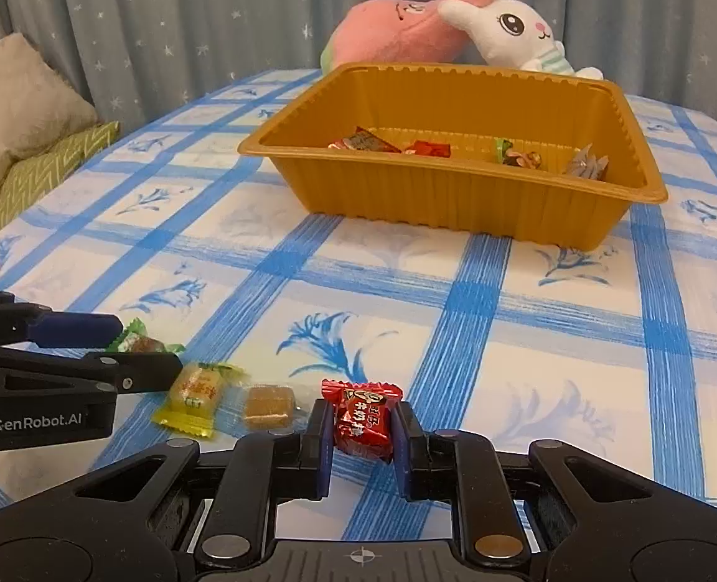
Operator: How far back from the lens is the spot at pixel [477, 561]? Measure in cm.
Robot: 5.3 cm.
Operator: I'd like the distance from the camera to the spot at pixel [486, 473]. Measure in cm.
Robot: 7.6 cm.
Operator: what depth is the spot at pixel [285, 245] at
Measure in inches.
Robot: 12.1 in.
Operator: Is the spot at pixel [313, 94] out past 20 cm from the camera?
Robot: Yes.
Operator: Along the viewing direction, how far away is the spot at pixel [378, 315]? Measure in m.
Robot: 0.246 m.
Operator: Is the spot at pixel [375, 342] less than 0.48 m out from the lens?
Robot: Yes.
